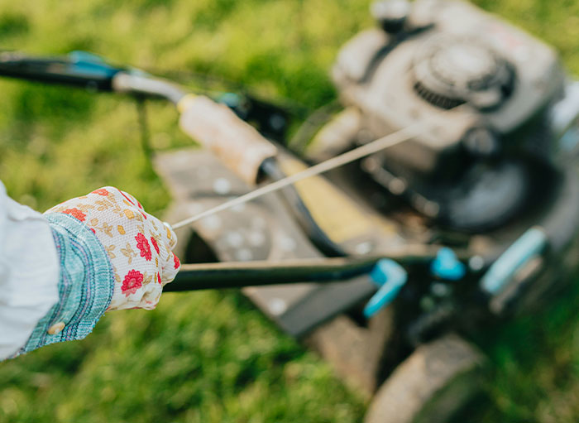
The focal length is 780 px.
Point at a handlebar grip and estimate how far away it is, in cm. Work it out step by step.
Pixel: (225, 136)
Opposite edges: (181, 100), (260, 164)
Apparent size = sqrt((260 - 181)^2 + (164 - 100)^2) = 102 px
Actual size: about 11.6 cm
Depth = focal length * actual size / apparent size = 780 * 11.6 / 102 = 88.7 cm
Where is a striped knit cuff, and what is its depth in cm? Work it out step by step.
Pixel: (75, 284)
Opposite edges: (65, 340), (85, 226)
Apparent size = sqrt((85 - 65)^2 + (340 - 226)^2) = 116 px
Actual size: about 9.1 cm
Depth = focal length * actual size / apparent size = 780 * 9.1 / 116 = 61.2 cm
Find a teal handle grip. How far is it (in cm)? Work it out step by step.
Pixel: (514, 260)
Opposite edges: (483, 290), (543, 231)
Apparent size = sqrt((543 - 483)^2 + (290 - 231)^2) = 84 px
Actual size: about 11.9 cm
Depth = focal length * actual size / apparent size = 780 * 11.9 / 84 = 110.5 cm
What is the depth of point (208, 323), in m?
1.34
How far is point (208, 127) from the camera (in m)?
0.90
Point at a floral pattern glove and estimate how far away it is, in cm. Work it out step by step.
Pixel: (127, 244)
Opposite edges: (93, 191), (160, 294)
Apparent size = sqrt((160 - 93)^2 + (294 - 191)^2) = 123 px
Actual size: about 10.1 cm
Depth = focal length * actual size / apparent size = 780 * 10.1 / 123 = 64.0 cm
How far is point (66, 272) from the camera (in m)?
0.60
